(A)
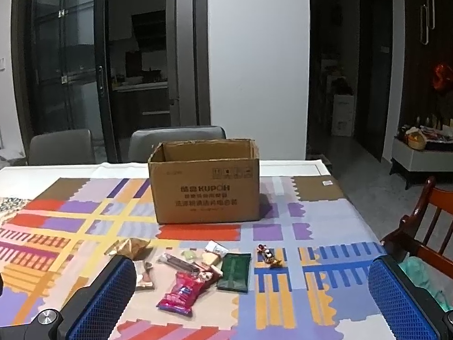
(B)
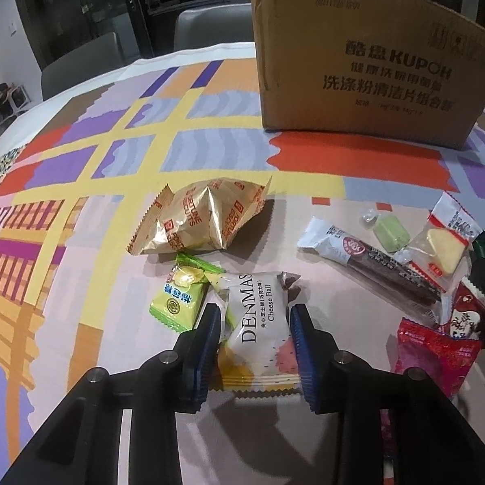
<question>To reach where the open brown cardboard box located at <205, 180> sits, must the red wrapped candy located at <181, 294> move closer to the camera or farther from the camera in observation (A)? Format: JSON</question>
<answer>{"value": "farther"}</answer>
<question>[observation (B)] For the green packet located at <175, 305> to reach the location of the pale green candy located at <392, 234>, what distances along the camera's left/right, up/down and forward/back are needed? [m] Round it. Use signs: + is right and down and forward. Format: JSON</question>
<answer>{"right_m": 0.14, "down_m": -0.04, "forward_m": 0.01}</answer>
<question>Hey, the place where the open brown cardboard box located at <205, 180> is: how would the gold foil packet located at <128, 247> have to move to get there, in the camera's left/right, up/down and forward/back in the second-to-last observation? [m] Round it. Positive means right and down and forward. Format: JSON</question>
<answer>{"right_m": 0.14, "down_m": -0.13, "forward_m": 0.09}</answer>
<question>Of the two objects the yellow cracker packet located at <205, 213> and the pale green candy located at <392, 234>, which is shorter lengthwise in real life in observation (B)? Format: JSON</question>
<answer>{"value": "pale green candy"}</answer>
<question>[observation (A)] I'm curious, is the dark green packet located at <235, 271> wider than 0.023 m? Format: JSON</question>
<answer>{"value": true}</answer>
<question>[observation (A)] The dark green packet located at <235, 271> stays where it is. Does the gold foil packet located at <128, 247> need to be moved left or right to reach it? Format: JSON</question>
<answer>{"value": "right"}</answer>
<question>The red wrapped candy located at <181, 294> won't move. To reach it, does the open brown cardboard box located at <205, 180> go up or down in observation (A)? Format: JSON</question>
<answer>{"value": "down"}</answer>
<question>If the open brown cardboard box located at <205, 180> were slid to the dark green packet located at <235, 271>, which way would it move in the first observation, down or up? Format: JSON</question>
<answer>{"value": "down"}</answer>
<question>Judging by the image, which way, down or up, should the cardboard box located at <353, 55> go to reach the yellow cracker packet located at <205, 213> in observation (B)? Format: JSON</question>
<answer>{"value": "down"}</answer>
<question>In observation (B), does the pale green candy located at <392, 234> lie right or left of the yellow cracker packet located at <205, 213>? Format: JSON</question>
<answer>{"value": "right"}</answer>
